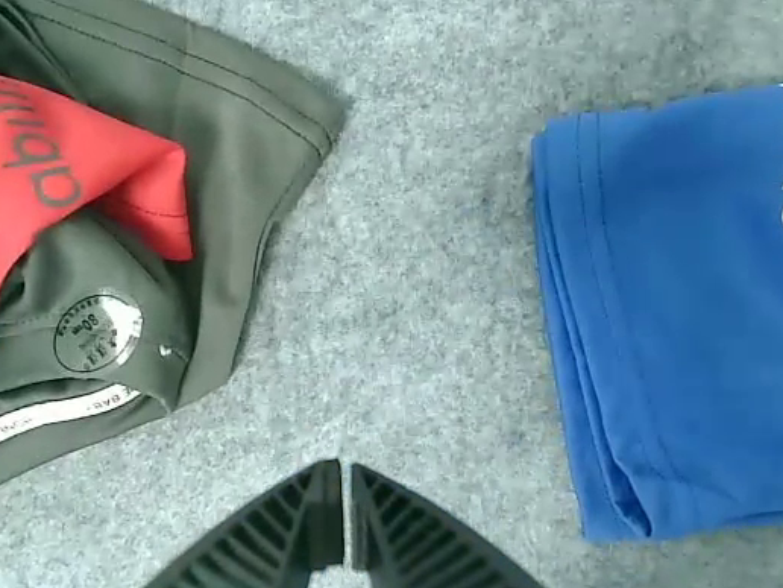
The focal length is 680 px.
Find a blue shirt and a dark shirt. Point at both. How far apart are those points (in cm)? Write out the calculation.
Blue shirt: pixel (720, 301), depth ≈ 22.5 cm
Dark shirt: pixel (202, 166), depth ≈ 24.4 cm
Gap in the image plane ≈ 18.2 cm
Depth gap = 24.4 - 22.5 = 1.9 cm
Straight-line distance = √(gap in the image plane² + depth gap²) = √(18.2² + 1.9²) = 18.3 cm
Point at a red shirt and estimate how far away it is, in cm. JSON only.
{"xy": [64, 180], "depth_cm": 19.8}
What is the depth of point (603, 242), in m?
0.228
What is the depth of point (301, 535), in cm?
11.2
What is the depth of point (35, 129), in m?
0.204
